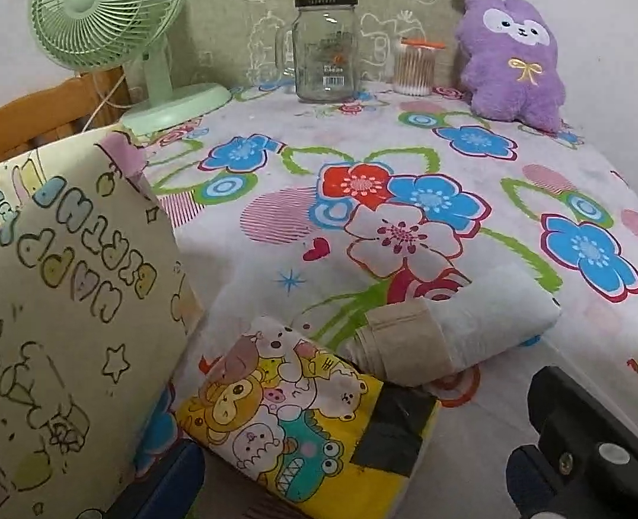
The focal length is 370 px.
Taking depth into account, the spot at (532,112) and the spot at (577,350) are 351 mm apart.
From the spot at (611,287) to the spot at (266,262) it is 205 mm.
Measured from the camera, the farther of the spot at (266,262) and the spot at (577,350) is the spot at (266,262).
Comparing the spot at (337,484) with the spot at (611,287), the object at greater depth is the spot at (611,287).
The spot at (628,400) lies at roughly 113 mm from the camera.
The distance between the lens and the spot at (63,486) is 73 mm.
